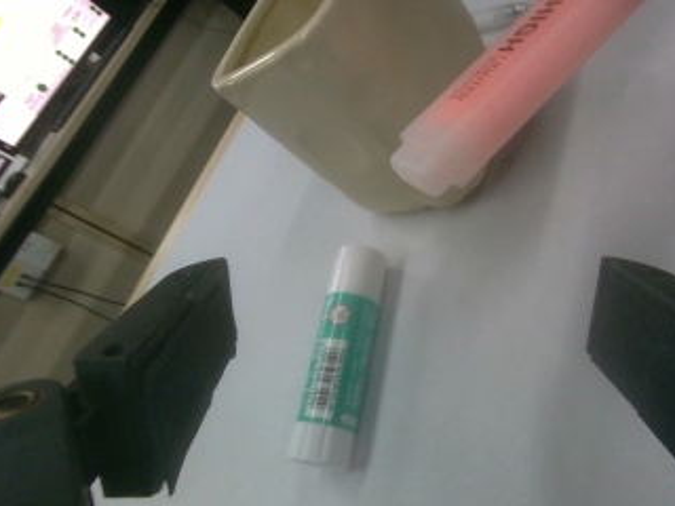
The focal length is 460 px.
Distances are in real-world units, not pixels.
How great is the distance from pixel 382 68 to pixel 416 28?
0.080 ft

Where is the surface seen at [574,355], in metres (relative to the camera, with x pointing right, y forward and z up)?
(0.079, 0.146, -0.034)

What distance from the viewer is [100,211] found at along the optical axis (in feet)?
4.699

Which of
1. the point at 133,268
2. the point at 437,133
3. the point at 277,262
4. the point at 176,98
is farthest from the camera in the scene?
the point at 176,98

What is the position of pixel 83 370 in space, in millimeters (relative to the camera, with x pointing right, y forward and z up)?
(-35, 65, -16)

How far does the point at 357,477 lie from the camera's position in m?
0.181

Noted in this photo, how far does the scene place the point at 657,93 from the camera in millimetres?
171

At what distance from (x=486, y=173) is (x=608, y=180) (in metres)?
0.054

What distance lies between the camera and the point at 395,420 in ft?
0.598

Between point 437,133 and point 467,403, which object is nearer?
point 437,133

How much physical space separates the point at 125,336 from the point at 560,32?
4.49 inches

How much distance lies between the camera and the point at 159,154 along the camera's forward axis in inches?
61.00

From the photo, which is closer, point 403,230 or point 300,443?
point 300,443

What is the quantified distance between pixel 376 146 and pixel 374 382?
101mm

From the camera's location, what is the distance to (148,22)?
4.139 ft

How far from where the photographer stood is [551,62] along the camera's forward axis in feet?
0.349

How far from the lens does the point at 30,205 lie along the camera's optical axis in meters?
1.250
